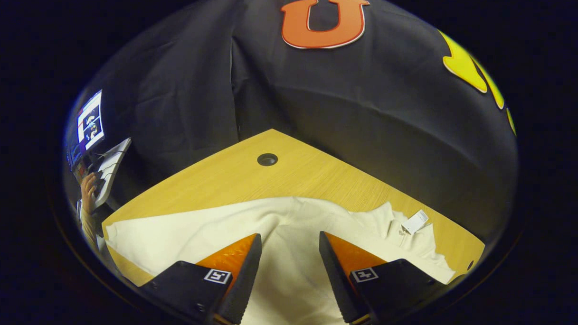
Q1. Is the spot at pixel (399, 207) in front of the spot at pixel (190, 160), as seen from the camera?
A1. yes

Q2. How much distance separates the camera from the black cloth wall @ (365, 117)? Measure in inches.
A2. 11.9 in

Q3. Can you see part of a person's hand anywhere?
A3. Yes, at the left edge.

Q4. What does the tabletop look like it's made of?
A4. It looks like light wood or a wood-effect laminate.

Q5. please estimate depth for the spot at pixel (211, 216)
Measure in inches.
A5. 9.5 in

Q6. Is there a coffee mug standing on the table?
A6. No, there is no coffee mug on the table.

